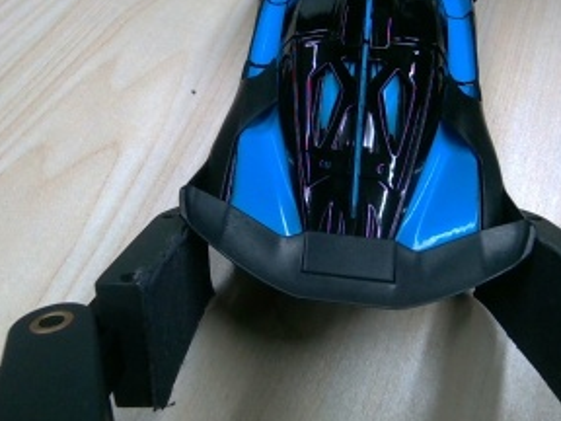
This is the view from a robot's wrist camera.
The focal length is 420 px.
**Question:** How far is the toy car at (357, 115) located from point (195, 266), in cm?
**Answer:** About 4.4 centimeters, straight-line.

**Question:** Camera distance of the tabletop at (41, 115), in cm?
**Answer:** 14.2 centimeters, roughly.

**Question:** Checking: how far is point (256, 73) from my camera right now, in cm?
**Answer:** I'd say 9.6 centimeters.

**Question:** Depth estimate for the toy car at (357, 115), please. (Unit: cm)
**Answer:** Somewhere near 8.3 centimeters.

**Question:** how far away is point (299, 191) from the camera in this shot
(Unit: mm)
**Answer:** I'd estimate 81 millimeters.

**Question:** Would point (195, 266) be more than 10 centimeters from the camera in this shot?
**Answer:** No.

